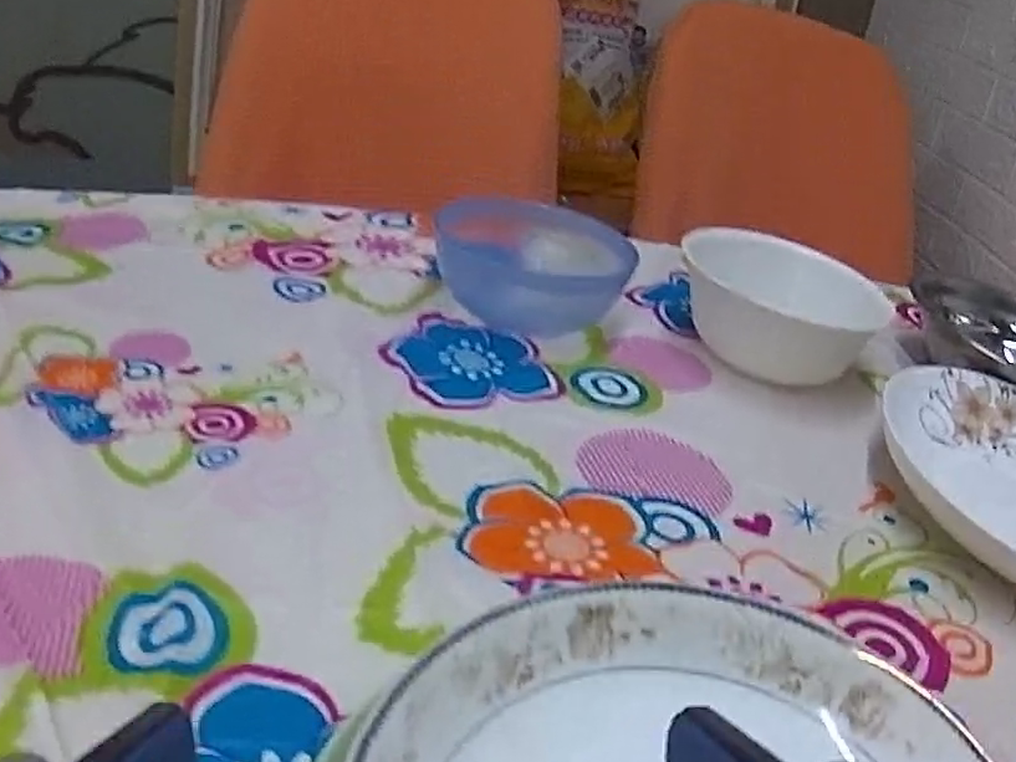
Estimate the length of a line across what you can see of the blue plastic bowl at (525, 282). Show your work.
Actual span ≈ 8.8 cm
Opposite edges: (438, 255), (626, 283)
Span in the image = sqrt((626 - 438)^2 + (283 - 255)^2) = 190 px
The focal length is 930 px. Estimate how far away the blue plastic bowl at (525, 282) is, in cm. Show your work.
Distance from the camera = focal length * actual span / span in the image = 930 * 8.8 / 190 = 43.1 cm
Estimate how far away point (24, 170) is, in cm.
142.7
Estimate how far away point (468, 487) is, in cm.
34.0
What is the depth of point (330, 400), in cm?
37.5
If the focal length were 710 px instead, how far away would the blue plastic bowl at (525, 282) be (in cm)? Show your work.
Distance from the camera = focal length * actual span / span in the image = 710 * 8.8 / 190 = 32.9 cm
